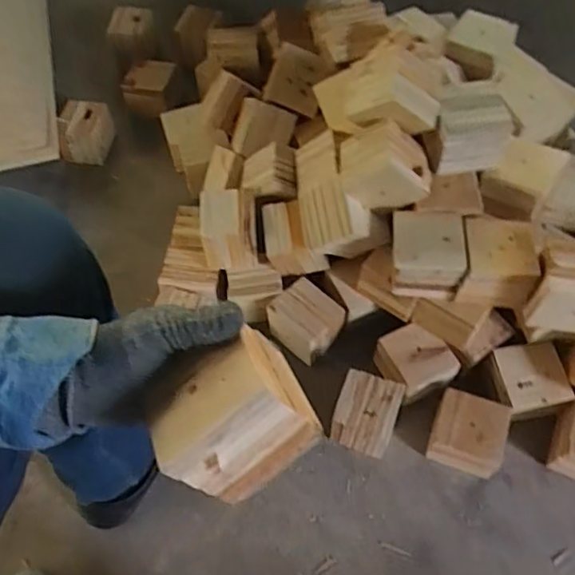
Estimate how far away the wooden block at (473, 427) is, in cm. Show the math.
Opposite edges: (433, 421), (505, 445)
Physical size ≈ 11.4 cm
Size in pixels = √((505 − 433)² + (445 − 421)²) = 76 px
Focal length ≈ 580 px
Distance = focal length × physical size ÷ size in pixels = 580 × 11.4 ÷ 76 = 87.0 cm
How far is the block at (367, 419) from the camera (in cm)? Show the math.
Opposite edges: (378, 377), (353, 450)
Physical size ≈ 11.8 cm
Size in pixels = √((378 − 353)² + (450 − 377)²) = 77 px
Distance = focal length × physical size ÷ size in pixels = 580 × 11.8 ÷ 77 = 88.9 cm
